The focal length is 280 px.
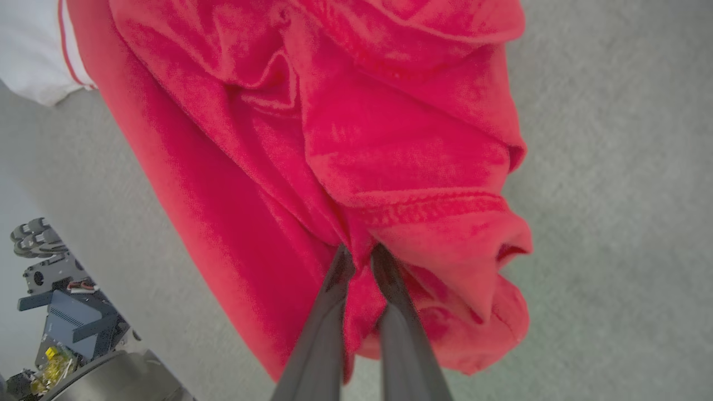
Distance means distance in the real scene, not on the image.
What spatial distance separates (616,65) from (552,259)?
87 mm

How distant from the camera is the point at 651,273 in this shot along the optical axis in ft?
0.364

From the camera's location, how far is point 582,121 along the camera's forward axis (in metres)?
0.113

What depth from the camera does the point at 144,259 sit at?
166 mm

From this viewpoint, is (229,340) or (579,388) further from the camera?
(229,340)

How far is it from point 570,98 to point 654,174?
47 millimetres

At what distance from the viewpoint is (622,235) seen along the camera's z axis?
0.112 m

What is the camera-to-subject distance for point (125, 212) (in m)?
0.165

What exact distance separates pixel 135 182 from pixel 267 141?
10.1cm

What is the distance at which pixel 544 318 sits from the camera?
0.120 m

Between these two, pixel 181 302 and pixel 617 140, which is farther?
pixel 181 302

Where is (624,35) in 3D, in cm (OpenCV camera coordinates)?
(11.6, -7.1, 11.2)

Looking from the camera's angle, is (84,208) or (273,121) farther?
(84,208)

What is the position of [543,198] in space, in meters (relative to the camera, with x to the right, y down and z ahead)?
(0.081, 0.000, 0.117)

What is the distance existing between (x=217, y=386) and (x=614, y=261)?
219 mm

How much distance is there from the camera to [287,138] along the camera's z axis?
0.117 meters

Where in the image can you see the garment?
(390, 138)

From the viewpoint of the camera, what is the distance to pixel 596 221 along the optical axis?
11.3 cm
